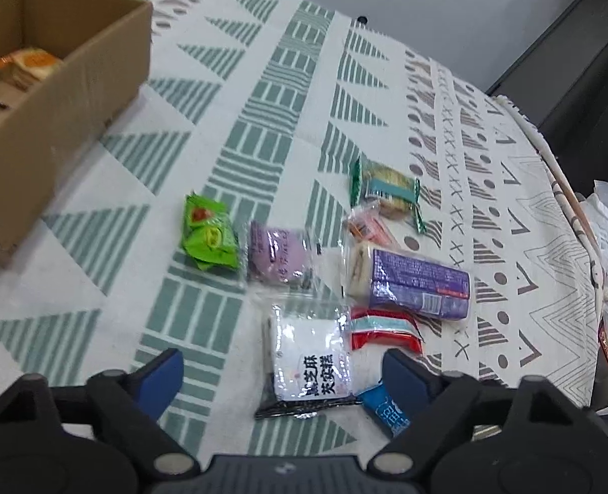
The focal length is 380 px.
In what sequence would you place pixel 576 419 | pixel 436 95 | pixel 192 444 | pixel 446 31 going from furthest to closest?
pixel 446 31
pixel 436 95
pixel 192 444
pixel 576 419

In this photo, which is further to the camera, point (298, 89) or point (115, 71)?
point (298, 89)

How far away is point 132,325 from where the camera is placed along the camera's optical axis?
0.208 m

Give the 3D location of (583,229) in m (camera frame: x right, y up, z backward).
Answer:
(0.425, 0.033, -0.451)

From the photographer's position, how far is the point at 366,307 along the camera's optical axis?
0.868 feet

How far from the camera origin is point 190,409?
20.0 cm

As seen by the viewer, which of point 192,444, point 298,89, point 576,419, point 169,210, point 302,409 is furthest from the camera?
point 298,89

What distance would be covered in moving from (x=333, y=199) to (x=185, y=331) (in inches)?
6.70

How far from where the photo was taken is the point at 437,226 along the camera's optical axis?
362mm

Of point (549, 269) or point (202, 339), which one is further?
point (549, 269)

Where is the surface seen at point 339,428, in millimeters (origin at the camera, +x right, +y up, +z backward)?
(25, -121, -230)

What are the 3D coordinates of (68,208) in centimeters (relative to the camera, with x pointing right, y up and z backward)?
(-16.3, 2.9, -22.3)

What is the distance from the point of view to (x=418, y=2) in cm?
121.0

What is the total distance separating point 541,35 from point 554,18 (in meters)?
0.107

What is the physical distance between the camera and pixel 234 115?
1.064 ft

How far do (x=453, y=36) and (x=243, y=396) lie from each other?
63.15 inches

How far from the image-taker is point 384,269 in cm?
26.5

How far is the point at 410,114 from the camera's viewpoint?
0.437 m

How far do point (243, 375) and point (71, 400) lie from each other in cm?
15.2

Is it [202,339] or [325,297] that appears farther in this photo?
[325,297]

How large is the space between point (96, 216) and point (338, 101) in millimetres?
281

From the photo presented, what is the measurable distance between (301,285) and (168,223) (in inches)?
4.05

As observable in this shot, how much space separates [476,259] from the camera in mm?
365
